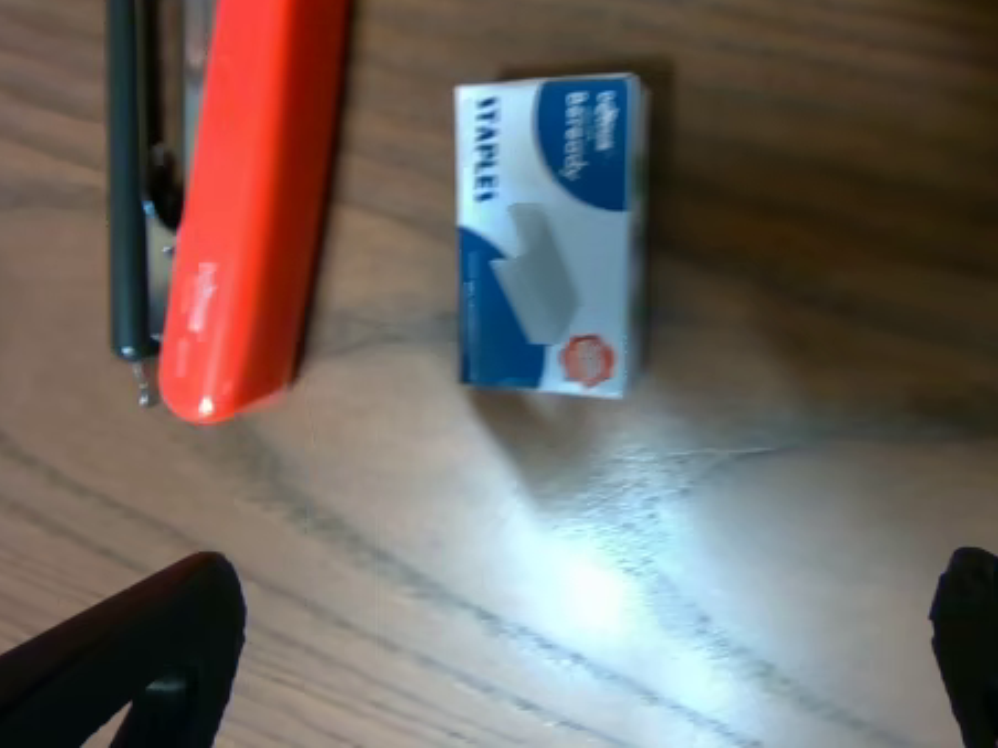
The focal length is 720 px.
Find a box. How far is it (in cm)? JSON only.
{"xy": [550, 133], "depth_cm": 11.4}
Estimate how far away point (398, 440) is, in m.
0.147
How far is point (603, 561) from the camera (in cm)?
14.0
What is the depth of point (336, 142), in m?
0.139
